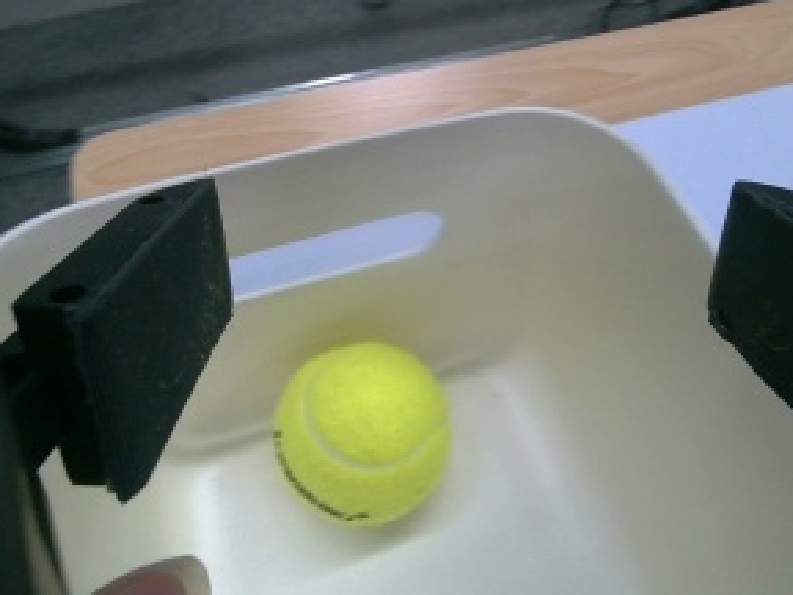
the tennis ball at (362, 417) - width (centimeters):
6.3
